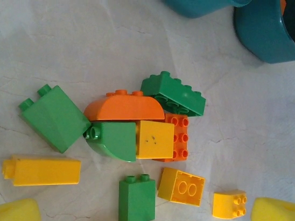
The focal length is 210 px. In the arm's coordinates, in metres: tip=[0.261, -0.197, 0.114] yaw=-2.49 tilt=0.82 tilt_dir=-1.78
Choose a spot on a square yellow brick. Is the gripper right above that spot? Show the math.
Square yellow brick: pixel (181, 186)
Going straight down, the gripper lands at: (67, 178)
Gap right in the image ~ 0.109 m
Gap up in the image ~ -0.018 m
Image right, in the arm's axes = (cos(yaw), sin(yaw)) = (cos(-2.49), sin(-2.49)) = (-0.795, -0.606)
Image up, in the arm's axes = (-sin(yaw), cos(yaw)) = (0.606, -0.795)
Move = gap right * image right + gap up * image up = 0.109 * (-0.795, -0.606) + (-0.018) * (0.606, -0.795) = (-0.098, -0.052) m
Target = tip + move = (0.261, -0.197) + (-0.098, -0.052) = (0.163, -0.249) m
Distance to move = sqrt((-0.098)**2 + (-0.052)**2) = 0.111 m
Lined up (within 0.02 m)? 0.111 >= 0.02, so no
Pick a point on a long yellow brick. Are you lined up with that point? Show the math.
Long yellow brick: pixel (41, 170)
Going straight down, the gripper lands at: (67, 178)
Gap right in the image ~ -0.027 m
Gap up in the image ~ 0.013 m
Image right, in the arm's axes = (cos(yaw), sin(yaw)) = (cos(-2.49), sin(-2.49)) = (-0.795, -0.606)
Image up, in the arm's axes = (-sin(yaw), cos(yaw)) = (0.606, -0.795)
Move = gap right * image right + gap up * image up = -0.027 * (-0.795, -0.606) + 0.013 * (0.606, -0.795) = (0.029, 0.006) m
Target = tip + move = (0.261, -0.197) + (0.029, 0.006) = (0.290, -0.191) m
Distance to move = sqrt(0.029**2 + 0.006**2) = 0.030 m
Lined up (within 0.02 m)? 0.030 >= 0.02, so no
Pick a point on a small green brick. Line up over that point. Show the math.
Small green brick: pixel (136, 200)
Going straight down, the gripper lands at: (67, 178)
Gap right in the image ~ 0.057 m
Gap up in the image ~ -0.023 m
Image right, in the arm's axes = (cos(yaw), sin(yaw)) = (cos(-2.49), sin(-2.49)) = (-0.795, -0.606)
Image up, in the arm's axes = (-sin(yaw), cos(yaw)) = (0.606, -0.795)
Move = gap right * image right + gap up * image up = 0.057 * (-0.795, -0.606) + (-0.023) * (0.606, -0.795) = (-0.059, -0.016) m
Target = tip + move = (0.261, -0.197) + (-0.059, -0.016) = (0.202, -0.213) m
Distance to move = sqrt((-0.059)**2 + (-0.016)**2) = 0.061 m
Lined up before moving (within 0.02 m)? 0.061 >= 0.02, so no
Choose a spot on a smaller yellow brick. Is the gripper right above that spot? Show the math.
Smaller yellow brick: pixel (229, 205)
Going straight down, the gripper lands at: (67, 178)
Gap right in the image ~ 0.203 m
Gap up in the image ~ -0.057 m
Image right, in the arm's axes = (cos(yaw), sin(yaw)) = (cos(-2.49), sin(-2.49)) = (-0.795, -0.606)
Image up, in the arm's axes = (-sin(yaw), cos(yaw)) = (0.606, -0.795)
Move = gap right * image right + gap up * image up = 0.203 * (-0.795, -0.606) + (-0.057) * (0.606, -0.795) = (-0.196, -0.078) m
Target = tip + move = (0.261, -0.197) + (-0.196, -0.078) = (0.065, -0.275) m
Distance to move = sqrt((-0.196)**2 + (-0.078)**2) = 0.211 m
Lined up (within 0.02 m)? 0.211 >= 0.02, so no
